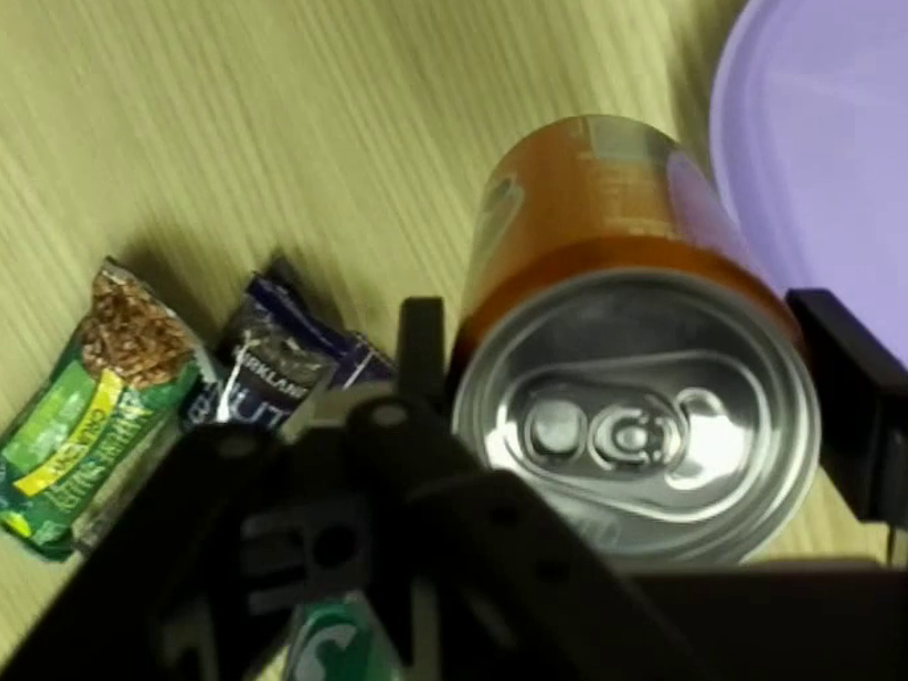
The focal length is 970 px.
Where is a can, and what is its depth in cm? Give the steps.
Pixel: (634, 395)
Opposite edges: (463, 310), (807, 373)
Span in pixels = sqrt((807 - 463)^2 + (373 - 310)^2) = 350 px
Actual span ≈ 5.2 cm
Distance from the camera = focal length * actual span / span in pixels = 970 * 5.2 / 350 = 14.4 cm
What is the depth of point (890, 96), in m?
0.30
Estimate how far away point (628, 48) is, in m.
0.30
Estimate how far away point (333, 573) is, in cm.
12.0
